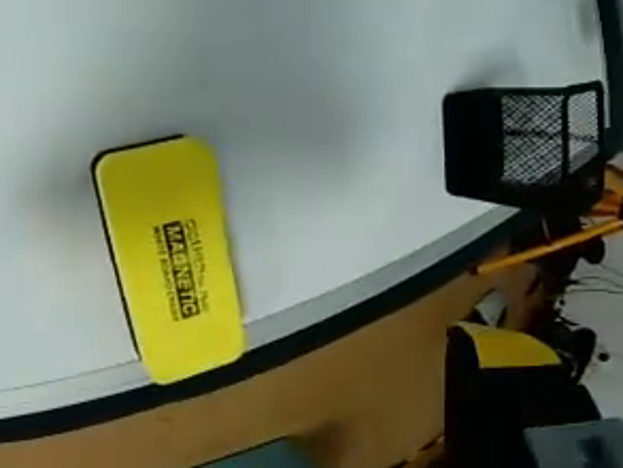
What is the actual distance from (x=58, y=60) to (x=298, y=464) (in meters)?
1.370

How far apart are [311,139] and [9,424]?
225 mm

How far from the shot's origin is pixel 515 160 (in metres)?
0.255

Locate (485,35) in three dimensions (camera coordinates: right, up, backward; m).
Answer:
(0.146, 0.144, -0.312)

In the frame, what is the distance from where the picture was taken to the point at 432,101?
287 millimetres

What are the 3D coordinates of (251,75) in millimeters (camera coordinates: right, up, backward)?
(-28, 77, -209)

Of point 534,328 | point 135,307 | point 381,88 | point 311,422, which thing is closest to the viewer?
point 135,307

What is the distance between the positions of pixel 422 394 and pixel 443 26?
69.69 inches

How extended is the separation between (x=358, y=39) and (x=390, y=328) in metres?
1.414

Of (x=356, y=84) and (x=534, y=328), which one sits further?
(x=534, y=328)

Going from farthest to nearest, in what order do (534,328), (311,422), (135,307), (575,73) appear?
(534,328) > (311,422) > (575,73) > (135,307)

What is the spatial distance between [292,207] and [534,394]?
0.181 m

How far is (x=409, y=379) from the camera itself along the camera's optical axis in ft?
5.611

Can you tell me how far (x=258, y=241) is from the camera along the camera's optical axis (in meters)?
0.233

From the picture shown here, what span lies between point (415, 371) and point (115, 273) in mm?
1707

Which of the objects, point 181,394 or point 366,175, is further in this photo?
point 366,175

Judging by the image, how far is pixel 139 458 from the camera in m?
1.138

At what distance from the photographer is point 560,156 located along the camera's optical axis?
22.6 cm

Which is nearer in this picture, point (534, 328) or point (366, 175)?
point (366, 175)

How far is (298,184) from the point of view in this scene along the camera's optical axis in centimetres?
23.9

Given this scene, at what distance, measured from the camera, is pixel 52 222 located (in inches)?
6.78

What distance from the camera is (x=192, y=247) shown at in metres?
0.183

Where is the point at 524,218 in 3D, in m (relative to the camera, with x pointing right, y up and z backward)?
(0.206, 0.005, -0.398)
